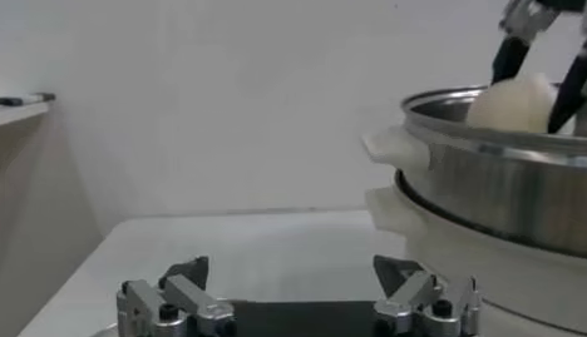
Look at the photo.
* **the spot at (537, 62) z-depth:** 63.8 centimetres
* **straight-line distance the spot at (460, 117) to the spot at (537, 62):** 28.3 centimetres
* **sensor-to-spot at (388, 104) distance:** 65.3 centimetres
